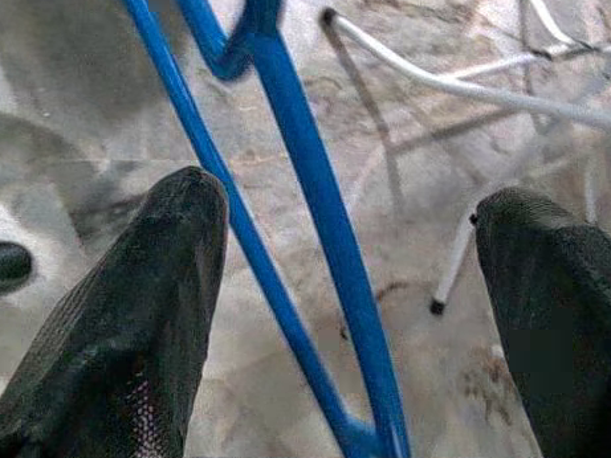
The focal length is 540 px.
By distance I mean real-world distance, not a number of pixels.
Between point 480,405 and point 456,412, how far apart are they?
0.193ft

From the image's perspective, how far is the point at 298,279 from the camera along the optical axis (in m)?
0.901

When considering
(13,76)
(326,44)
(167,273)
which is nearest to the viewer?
(167,273)

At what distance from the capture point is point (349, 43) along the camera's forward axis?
96.9 cm

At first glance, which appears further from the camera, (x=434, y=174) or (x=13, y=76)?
(x=434, y=174)

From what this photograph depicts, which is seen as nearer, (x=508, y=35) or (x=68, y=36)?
(x=68, y=36)

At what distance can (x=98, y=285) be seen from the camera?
6.7 centimetres

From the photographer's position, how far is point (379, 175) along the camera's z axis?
3.218ft

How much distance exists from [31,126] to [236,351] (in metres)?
0.444

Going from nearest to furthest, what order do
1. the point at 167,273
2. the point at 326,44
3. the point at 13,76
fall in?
the point at 167,273 < the point at 13,76 < the point at 326,44

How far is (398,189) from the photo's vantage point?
995 millimetres

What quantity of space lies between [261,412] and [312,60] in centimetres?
60.0

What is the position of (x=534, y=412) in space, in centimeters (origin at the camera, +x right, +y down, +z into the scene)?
(3.4, 2.7, 7.9)

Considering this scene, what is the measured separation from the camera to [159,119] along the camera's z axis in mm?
811

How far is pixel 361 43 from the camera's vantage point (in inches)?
36.25

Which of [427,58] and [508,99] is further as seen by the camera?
[427,58]

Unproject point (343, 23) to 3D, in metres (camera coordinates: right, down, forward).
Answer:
(0.068, -0.366, 0.925)

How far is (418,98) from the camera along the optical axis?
1026mm

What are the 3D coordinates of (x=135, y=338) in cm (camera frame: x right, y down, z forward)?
(-1.9, 1.2, 6.0)

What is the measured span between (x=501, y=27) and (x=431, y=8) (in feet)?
0.619

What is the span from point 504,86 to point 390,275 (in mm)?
490

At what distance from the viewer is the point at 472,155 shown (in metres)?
1.076

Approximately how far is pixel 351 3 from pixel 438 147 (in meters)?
0.322
